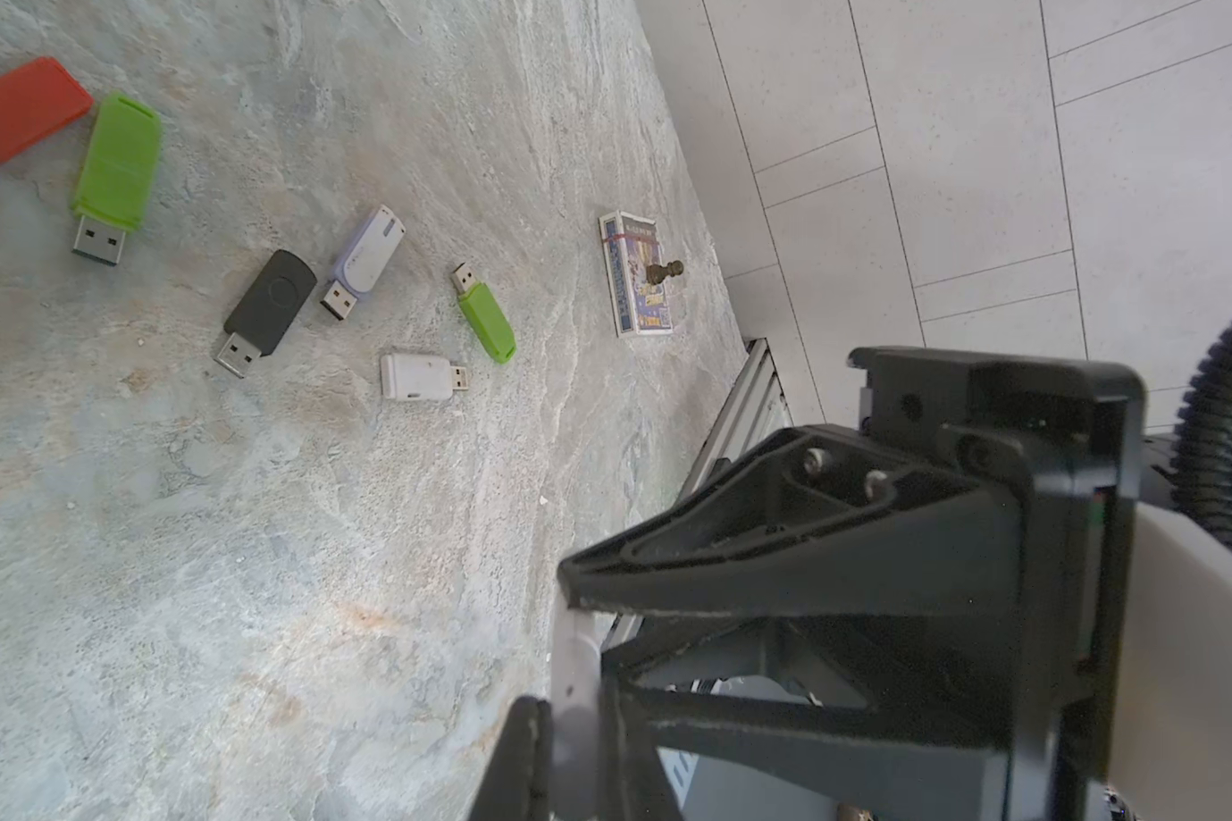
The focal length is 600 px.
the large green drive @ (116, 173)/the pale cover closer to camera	the pale cover
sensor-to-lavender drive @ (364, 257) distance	266 mm
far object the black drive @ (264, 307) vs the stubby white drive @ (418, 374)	the stubby white drive
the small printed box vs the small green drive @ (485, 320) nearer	the small green drive
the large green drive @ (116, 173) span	53 mm
